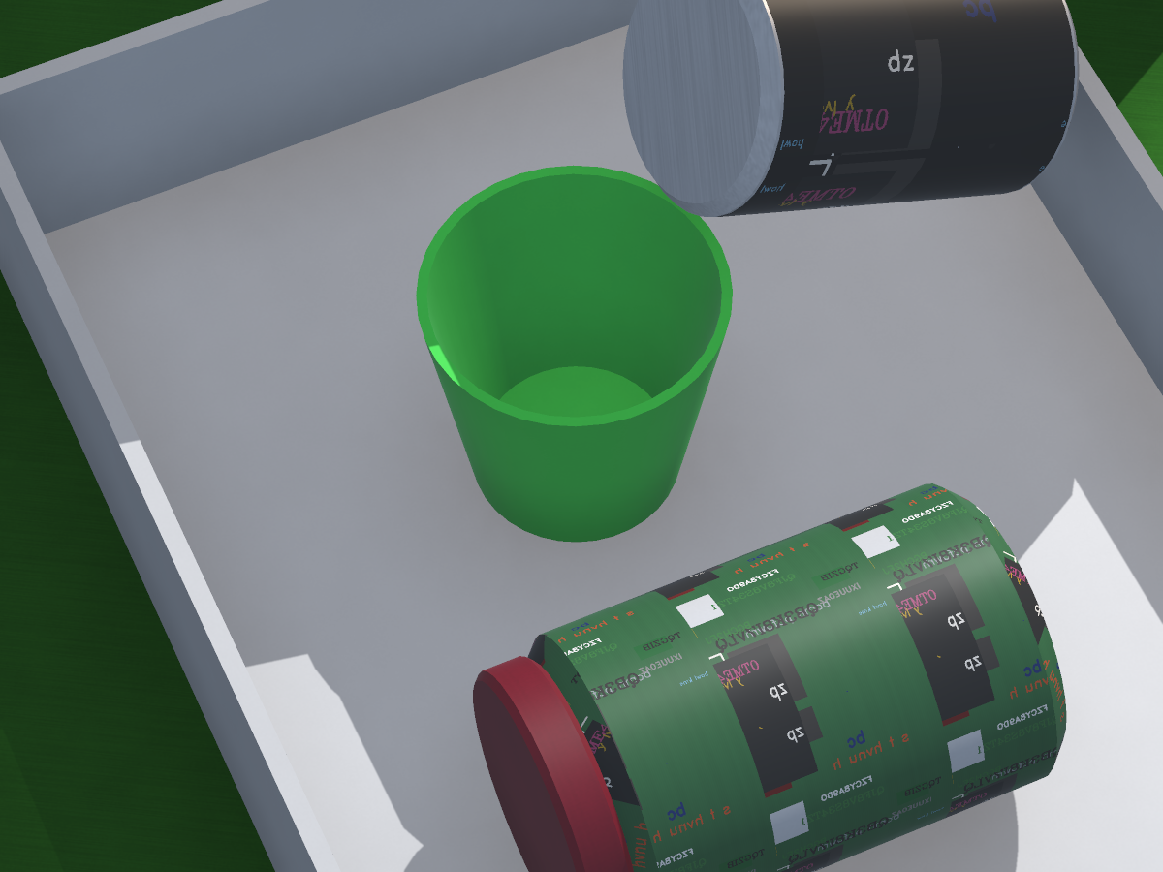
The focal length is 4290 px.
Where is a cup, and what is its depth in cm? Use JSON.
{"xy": [575, 341], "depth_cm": 125.1}
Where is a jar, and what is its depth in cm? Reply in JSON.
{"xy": [781, 701], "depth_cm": 110.8}
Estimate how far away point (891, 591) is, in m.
1.122
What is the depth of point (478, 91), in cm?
131.8
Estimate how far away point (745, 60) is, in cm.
115.0
